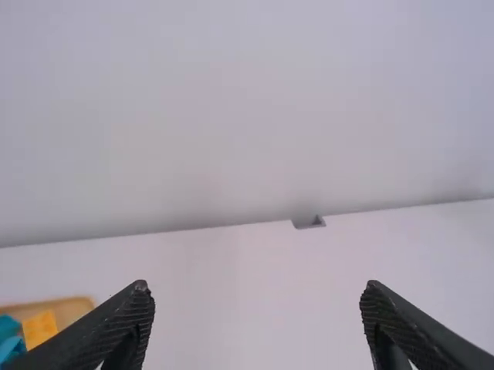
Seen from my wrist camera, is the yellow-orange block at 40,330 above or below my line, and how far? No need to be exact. 0.23 m down.
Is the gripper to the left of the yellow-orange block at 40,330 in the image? No.
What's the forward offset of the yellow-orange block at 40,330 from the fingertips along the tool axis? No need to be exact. 0.17 m.
